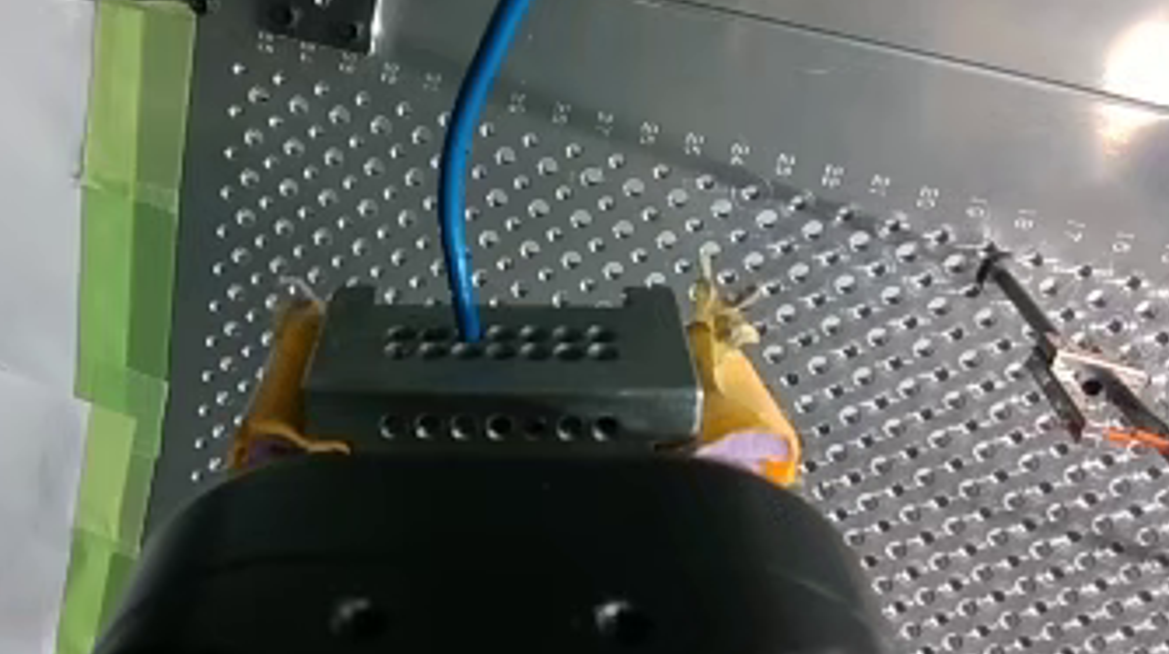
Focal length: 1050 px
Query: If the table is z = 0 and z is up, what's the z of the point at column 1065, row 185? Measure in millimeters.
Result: 0 mm
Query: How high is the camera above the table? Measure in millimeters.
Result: 461 mm
